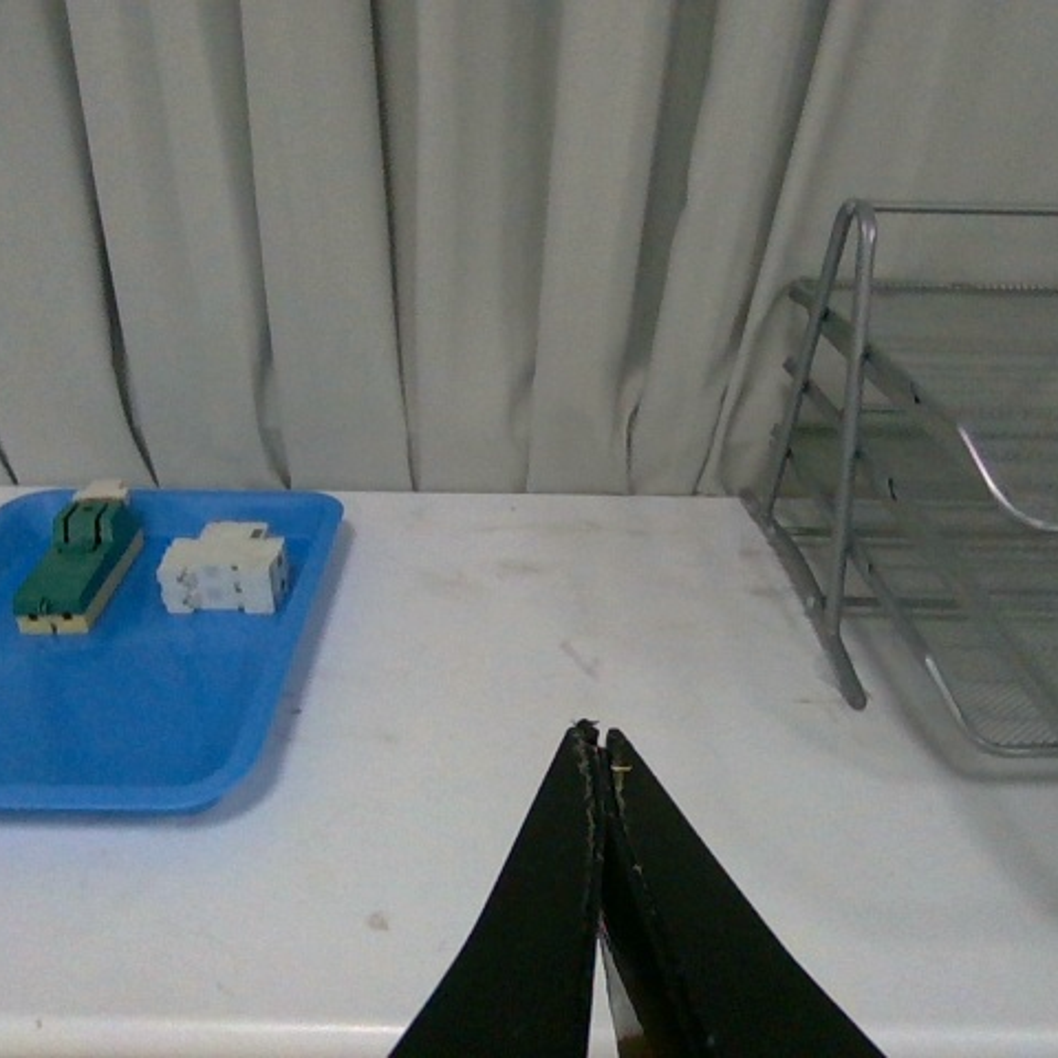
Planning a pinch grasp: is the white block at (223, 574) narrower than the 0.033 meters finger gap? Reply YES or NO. NO
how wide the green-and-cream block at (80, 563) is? 0.055 meters
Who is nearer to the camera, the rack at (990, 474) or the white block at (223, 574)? the rack
